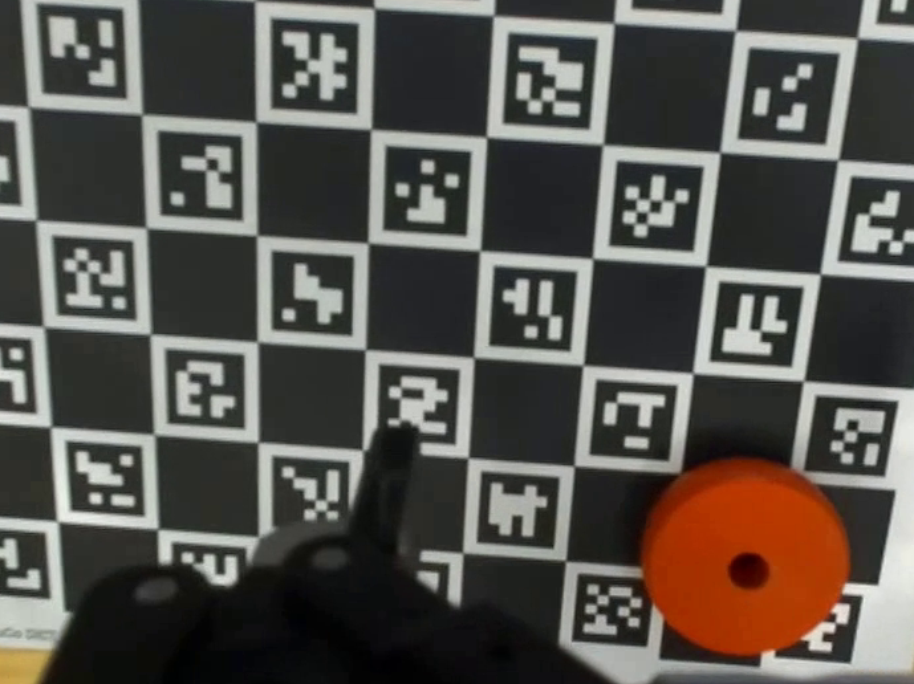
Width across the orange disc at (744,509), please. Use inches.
1.5
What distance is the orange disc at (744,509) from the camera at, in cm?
17.4
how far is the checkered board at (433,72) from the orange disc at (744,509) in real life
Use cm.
9.4
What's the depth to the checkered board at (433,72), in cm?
16.5
